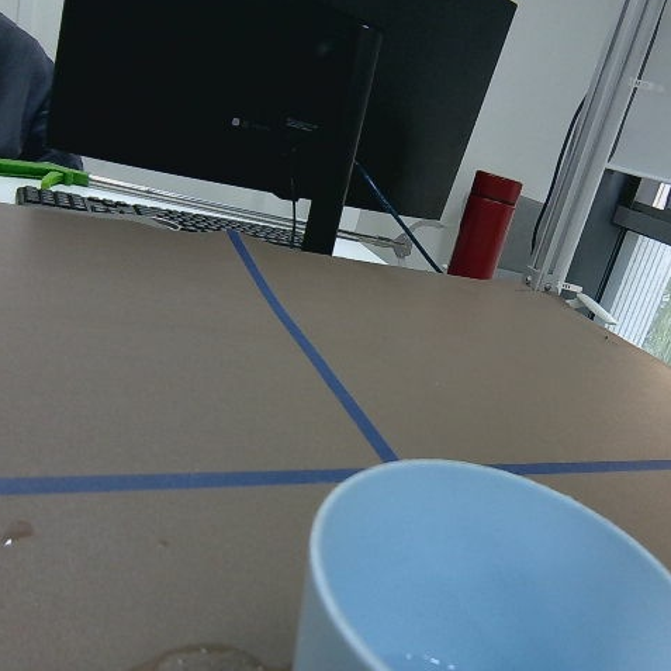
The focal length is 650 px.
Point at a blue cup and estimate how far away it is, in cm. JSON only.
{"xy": [450, 566], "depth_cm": 15.6}
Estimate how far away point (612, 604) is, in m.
0.140
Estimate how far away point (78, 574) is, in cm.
20.4
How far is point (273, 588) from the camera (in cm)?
22.1
